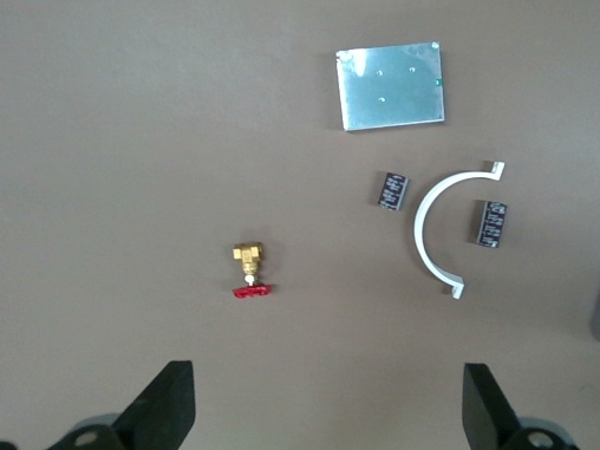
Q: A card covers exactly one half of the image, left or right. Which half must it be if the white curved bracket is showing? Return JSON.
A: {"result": "left"}
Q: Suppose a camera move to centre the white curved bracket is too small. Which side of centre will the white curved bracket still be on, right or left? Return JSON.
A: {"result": "right"}
